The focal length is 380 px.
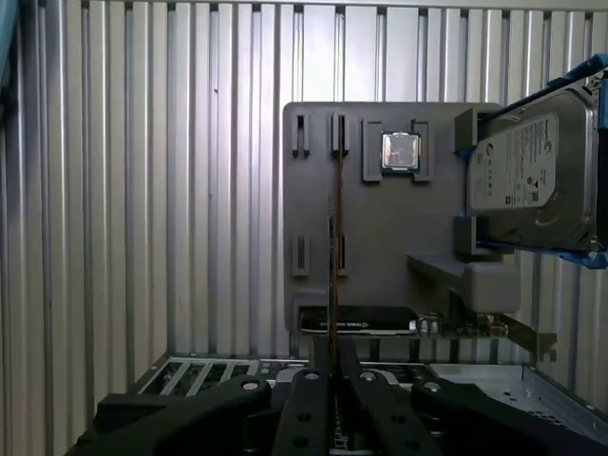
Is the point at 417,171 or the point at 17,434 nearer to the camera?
the point at 417,171

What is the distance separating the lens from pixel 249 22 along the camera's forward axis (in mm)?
348

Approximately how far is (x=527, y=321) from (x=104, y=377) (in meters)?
0.417

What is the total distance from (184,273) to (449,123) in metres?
0.285

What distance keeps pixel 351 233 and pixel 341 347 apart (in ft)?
0.692

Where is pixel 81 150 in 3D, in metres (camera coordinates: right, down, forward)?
(-0.211, -0.078, 0.352)

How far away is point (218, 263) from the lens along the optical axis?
358 mm

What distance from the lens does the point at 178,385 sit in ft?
0.978

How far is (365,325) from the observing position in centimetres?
28.1

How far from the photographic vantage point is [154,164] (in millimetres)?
353

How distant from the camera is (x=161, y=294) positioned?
0.359 meters

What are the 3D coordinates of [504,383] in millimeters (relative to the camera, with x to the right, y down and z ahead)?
(187, 141, 347)

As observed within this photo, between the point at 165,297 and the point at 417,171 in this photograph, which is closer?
the point at 417,171

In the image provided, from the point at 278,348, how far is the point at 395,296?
12.2cm

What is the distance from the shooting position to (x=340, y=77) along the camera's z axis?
0.351 metres

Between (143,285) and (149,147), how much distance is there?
131 millimetres

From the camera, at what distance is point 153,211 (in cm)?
35.5

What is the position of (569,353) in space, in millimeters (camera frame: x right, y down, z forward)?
(260, 119, 364)

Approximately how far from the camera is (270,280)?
35.9 centimetres

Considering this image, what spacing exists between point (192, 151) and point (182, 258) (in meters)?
0.102
